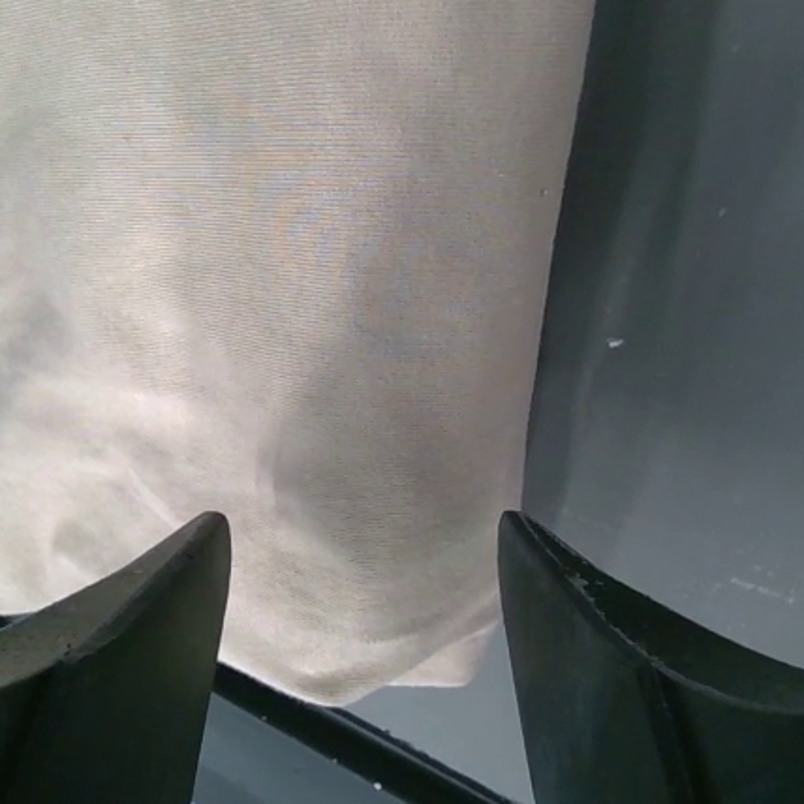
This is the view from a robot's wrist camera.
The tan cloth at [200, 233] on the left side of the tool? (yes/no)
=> yes
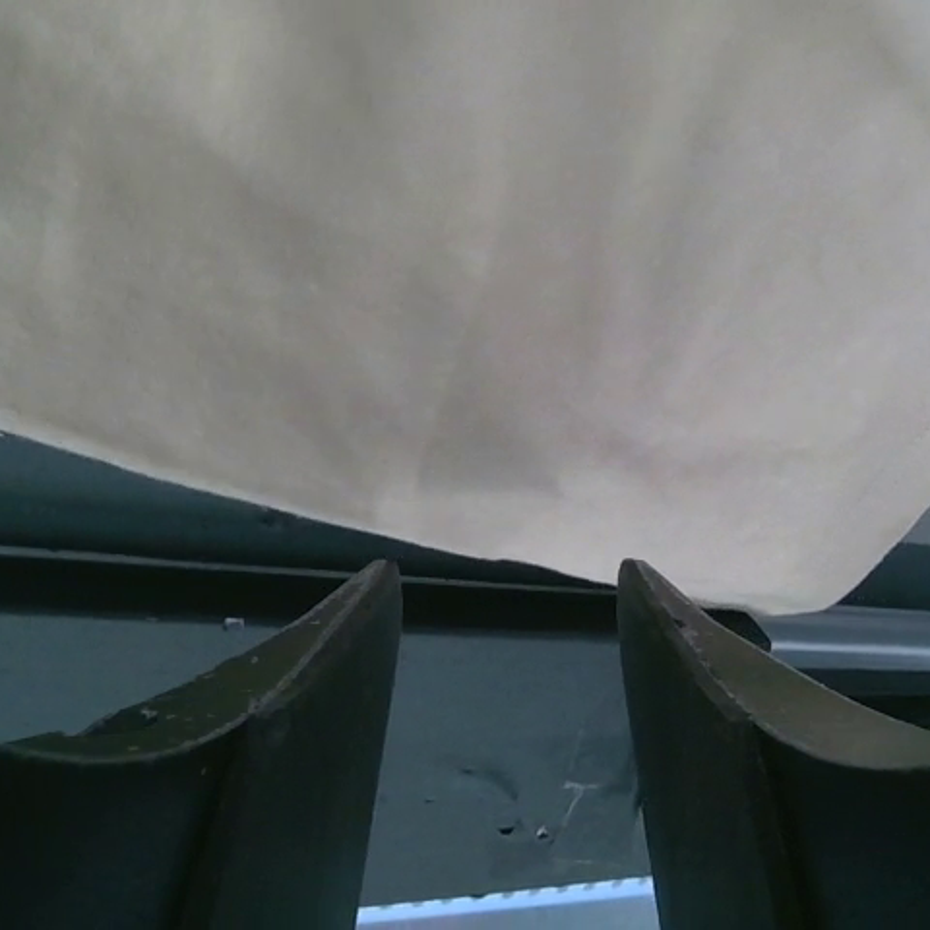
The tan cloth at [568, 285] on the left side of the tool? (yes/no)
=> no
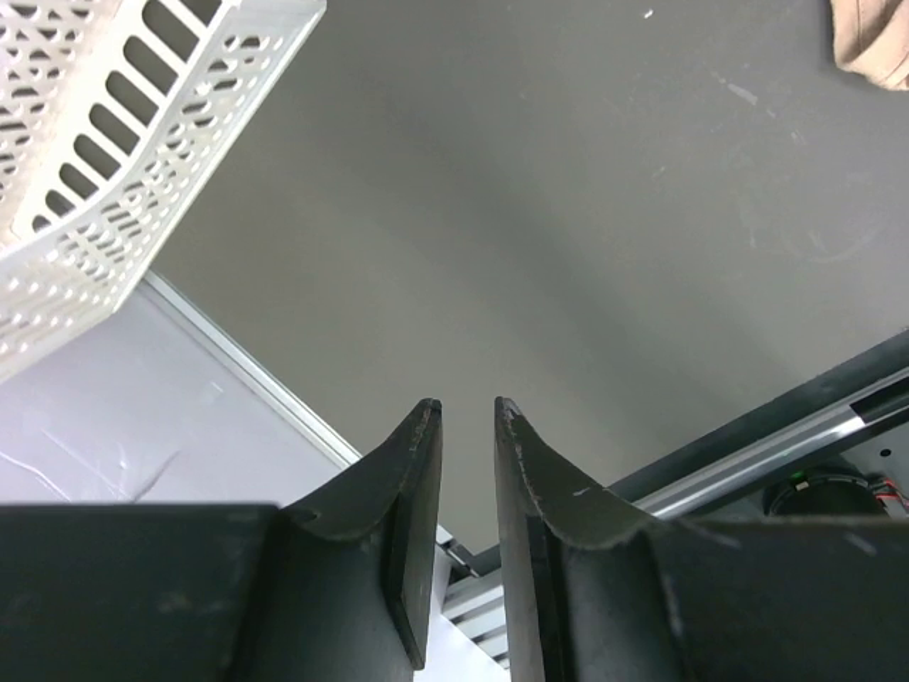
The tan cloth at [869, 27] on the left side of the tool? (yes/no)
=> no
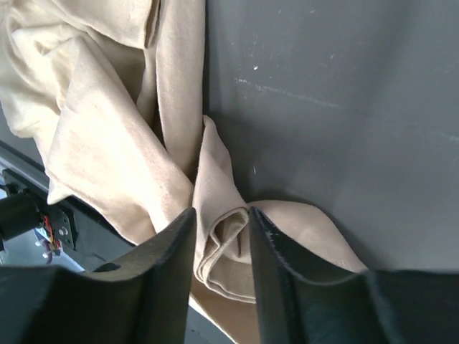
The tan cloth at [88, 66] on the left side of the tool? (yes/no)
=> yes
